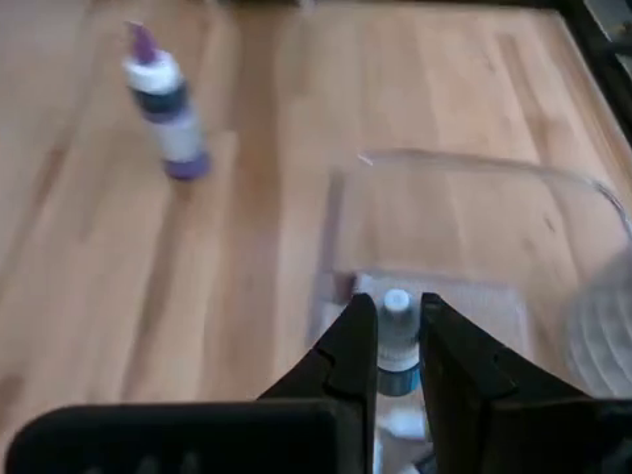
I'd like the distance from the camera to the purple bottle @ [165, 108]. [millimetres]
Estimated at 290 mm.
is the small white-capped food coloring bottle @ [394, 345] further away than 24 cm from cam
No
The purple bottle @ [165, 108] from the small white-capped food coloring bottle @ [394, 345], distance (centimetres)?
They're about 24.7 cm apart.
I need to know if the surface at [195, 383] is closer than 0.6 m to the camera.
Yes
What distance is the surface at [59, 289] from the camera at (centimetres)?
Roughly 29.6 cm.
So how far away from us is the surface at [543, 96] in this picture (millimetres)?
Around 406 mm.
